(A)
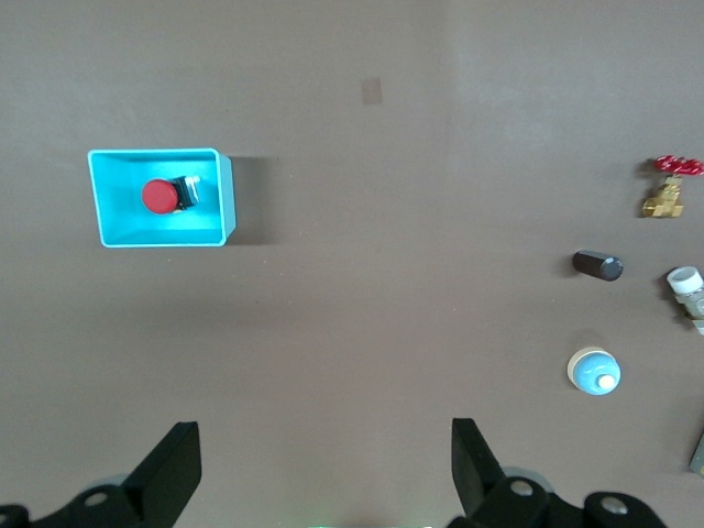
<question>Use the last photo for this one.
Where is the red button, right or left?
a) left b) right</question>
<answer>a</answer>
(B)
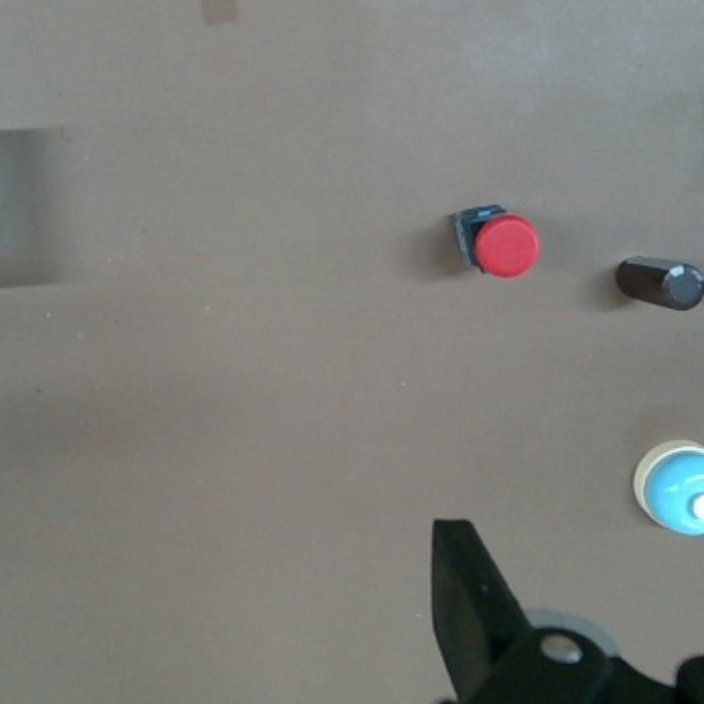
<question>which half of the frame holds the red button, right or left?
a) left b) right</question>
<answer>b</answer>
